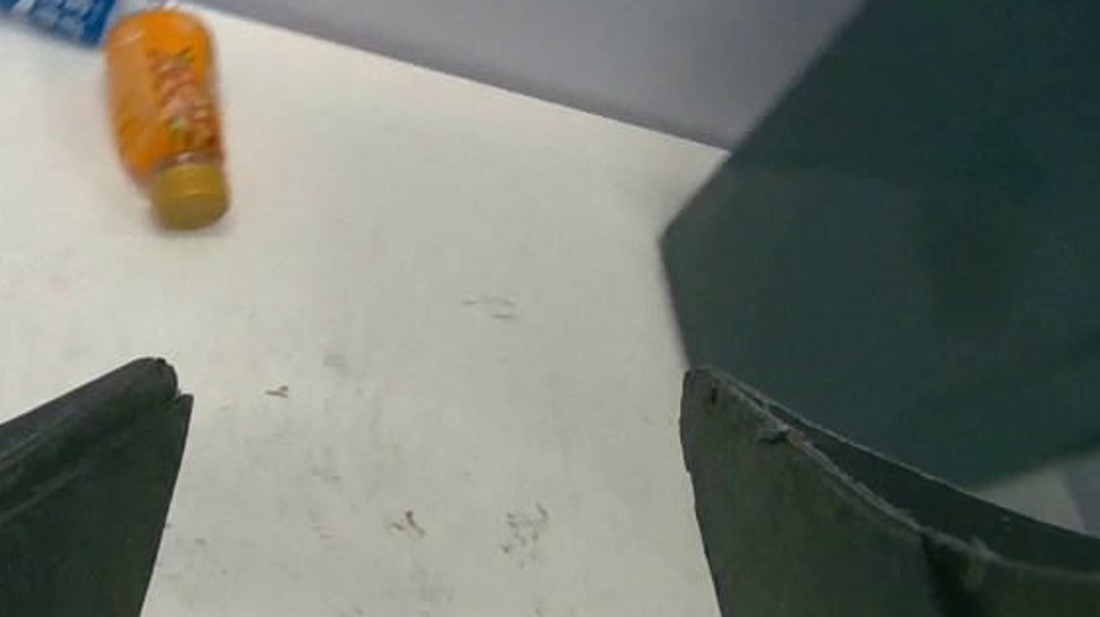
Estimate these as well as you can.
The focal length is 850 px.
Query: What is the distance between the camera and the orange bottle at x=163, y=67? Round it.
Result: Roughly 0.45 meters
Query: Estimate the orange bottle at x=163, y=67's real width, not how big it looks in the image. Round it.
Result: Roughly 0.06 meters
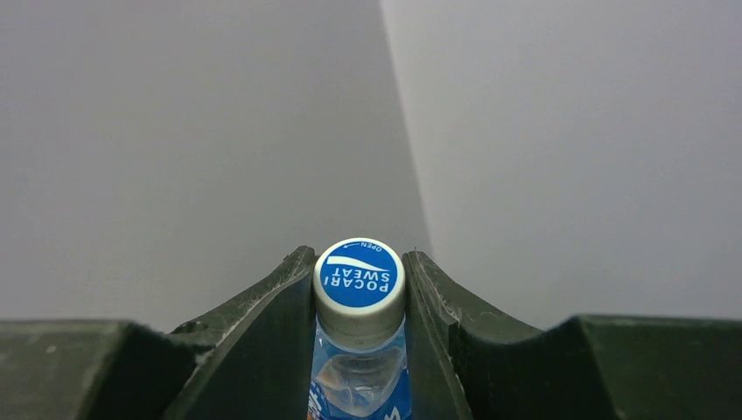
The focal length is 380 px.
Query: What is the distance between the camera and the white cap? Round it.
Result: Roughly 0.12 meters
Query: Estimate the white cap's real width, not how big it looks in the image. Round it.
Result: Roughly 0.03 meters
